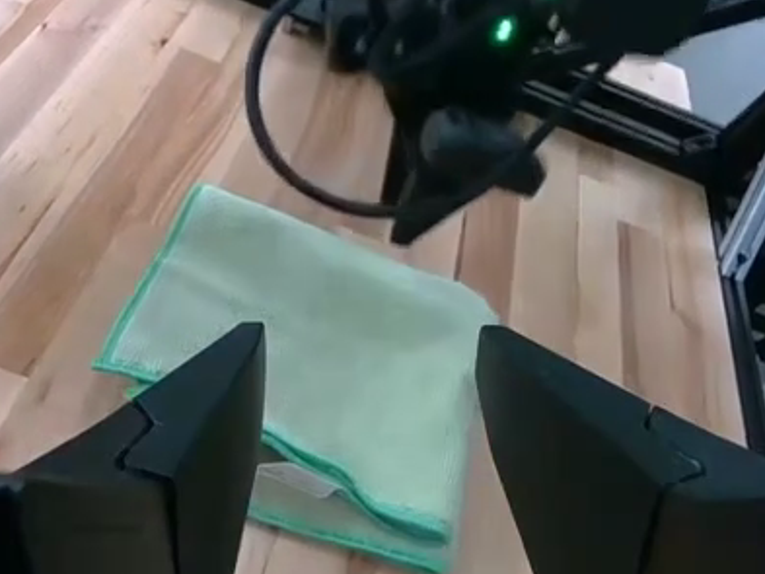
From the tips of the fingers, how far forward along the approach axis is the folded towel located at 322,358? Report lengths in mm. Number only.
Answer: 246
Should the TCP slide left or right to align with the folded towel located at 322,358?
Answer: left
